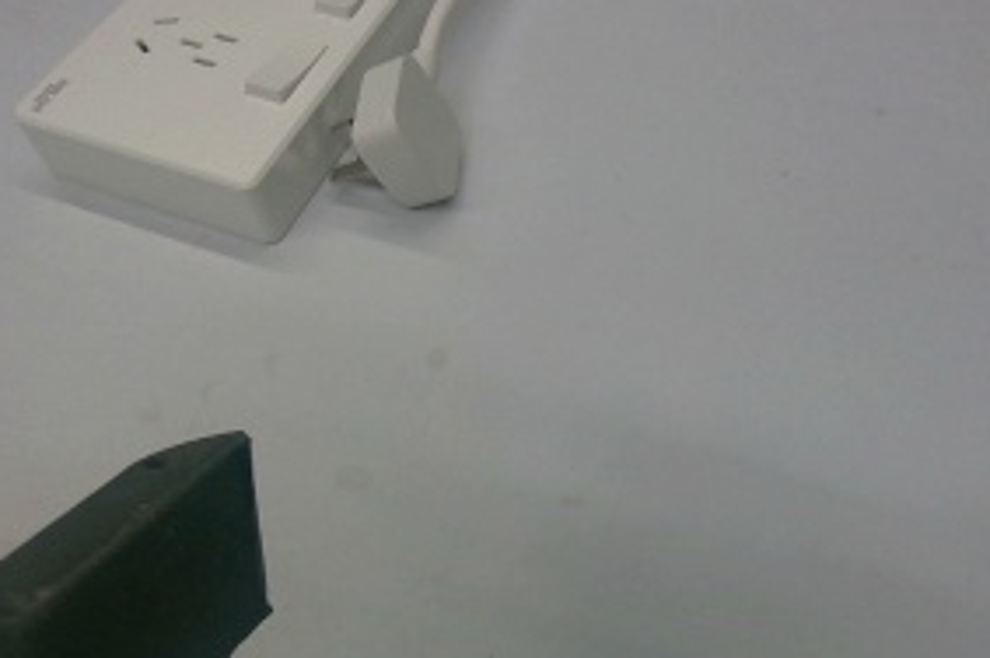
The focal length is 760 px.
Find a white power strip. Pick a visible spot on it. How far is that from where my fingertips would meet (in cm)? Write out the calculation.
Where the fingertips would meet: pixel (615, 453), depth: about 11.2 cm
White power strip: pixel (208, 96), depth: about 23.6 cm
Ahead = object depth - fingertip depth = 23.6 - 11.2 = 12.4 cm
Right of the fingertips: about -11.7 cm
Down from the fingertips: about -10.4 cm
Straight-line distance = sqrt(ahead^2 + right^2 + down^2) = sqrt(12.4^2 + (-11.7)^2 + (-10.4)^2) = 20.0 cm
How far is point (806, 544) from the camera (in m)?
0.197
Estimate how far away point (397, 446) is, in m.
0.208
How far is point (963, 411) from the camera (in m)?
0.216
